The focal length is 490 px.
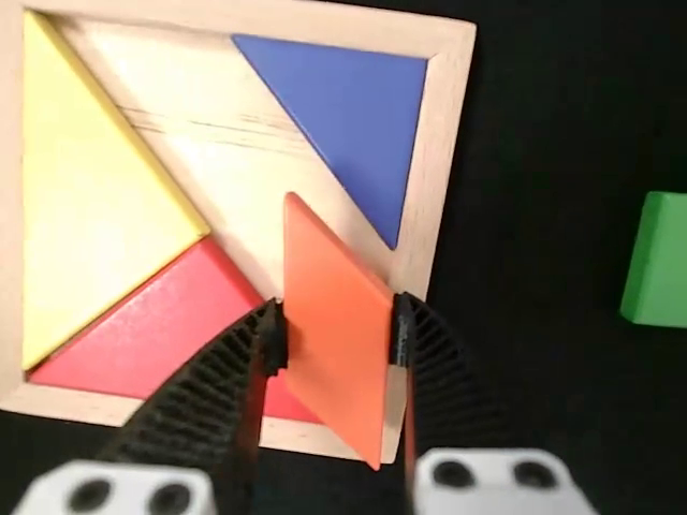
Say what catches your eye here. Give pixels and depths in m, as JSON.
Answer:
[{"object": "large yellow triangle", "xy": [96, 203], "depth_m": 0.129}, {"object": "dark blue triangle", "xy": [345, 118], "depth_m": 0.122}, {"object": "large red triangle", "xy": [151, 332], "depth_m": 0.136}, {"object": "orange parallelogram", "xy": [335, 364], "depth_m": 0.118}]

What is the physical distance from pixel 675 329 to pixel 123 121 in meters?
0.161

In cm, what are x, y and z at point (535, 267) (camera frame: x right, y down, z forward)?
(5.4, 0.5, 13.5)

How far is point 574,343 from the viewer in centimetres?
13.9

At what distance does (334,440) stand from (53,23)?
0.444ft

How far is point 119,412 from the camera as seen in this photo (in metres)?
0.142

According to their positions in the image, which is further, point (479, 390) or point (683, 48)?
point (683, 48)

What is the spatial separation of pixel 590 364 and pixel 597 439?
0.079 feet

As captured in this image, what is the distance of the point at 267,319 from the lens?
0.116 meters

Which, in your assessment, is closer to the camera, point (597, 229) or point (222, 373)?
point (222, 373)

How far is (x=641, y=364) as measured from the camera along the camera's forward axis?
0.456 feet

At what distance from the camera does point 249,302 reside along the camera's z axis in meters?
0.134

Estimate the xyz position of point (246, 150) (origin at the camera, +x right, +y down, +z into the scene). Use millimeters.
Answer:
(-24, -27, 130)

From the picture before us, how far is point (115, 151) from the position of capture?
0.412 feet

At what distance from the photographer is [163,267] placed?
13.2 centimetres

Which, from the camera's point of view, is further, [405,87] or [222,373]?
[405,87]

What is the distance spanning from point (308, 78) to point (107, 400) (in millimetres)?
106

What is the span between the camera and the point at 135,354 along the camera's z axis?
138mm
